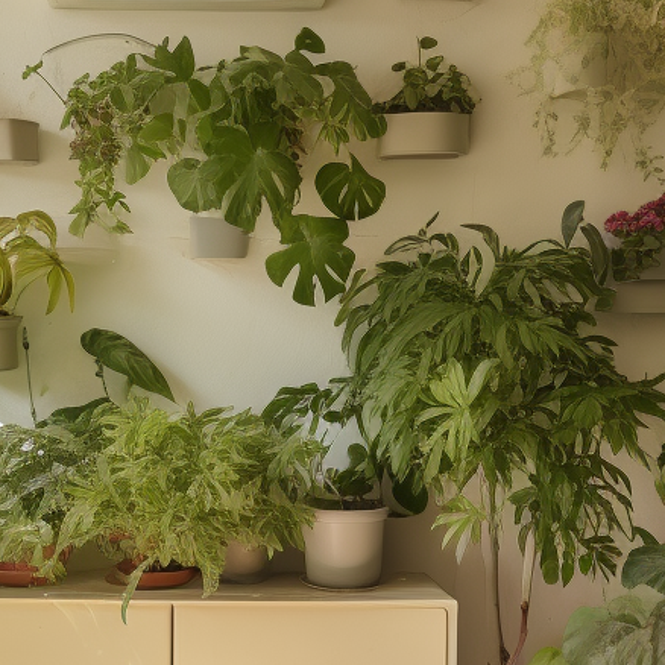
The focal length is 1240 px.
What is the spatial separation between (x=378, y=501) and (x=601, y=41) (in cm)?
127

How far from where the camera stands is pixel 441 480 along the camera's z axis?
9.71 ft

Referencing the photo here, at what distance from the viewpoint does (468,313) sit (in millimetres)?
2802

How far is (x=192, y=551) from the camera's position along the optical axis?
2.75 metres

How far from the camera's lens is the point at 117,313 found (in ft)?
10.5

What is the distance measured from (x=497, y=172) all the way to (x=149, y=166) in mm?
936

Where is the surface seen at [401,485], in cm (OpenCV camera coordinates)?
(17, 38, 320)

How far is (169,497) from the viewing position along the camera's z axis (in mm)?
2717

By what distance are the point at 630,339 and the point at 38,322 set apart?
5.06 ft

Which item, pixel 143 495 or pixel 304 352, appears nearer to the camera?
pixel 143 495

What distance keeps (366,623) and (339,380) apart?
577mm

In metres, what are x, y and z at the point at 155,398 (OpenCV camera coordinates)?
(-0.46, 0.17, 3.22)

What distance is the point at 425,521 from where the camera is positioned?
329cm

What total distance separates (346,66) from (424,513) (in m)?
1.17

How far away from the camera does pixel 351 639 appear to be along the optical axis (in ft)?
9.42

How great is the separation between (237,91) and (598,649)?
1487mm

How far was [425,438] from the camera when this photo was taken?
280cm

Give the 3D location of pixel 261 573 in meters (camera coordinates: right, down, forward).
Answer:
(-0.17, 0.57, 3.03)

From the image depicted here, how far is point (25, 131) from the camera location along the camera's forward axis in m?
3.00

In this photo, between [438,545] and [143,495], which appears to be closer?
[143,495]
